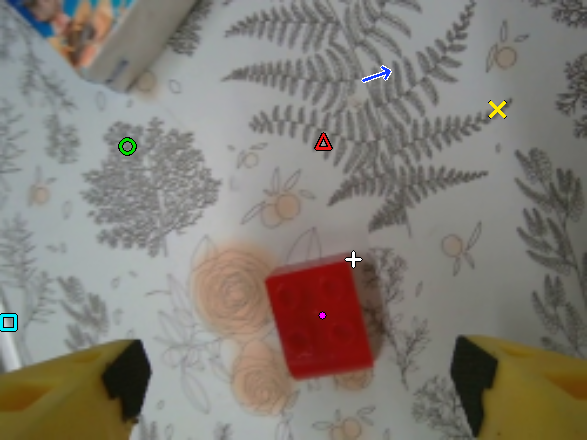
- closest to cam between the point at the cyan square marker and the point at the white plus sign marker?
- the point at the white plus sign marker
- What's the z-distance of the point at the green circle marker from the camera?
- approximately 6.1 in
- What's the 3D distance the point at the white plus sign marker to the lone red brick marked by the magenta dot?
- approximately 1.1 in
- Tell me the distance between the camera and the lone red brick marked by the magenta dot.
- approximately 5.1 in
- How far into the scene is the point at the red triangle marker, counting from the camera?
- approximately 5.7 in
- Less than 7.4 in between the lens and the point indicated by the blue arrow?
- yes
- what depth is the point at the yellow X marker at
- approximately 5.3 in
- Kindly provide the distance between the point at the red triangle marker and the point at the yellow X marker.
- approximately 2.6 in
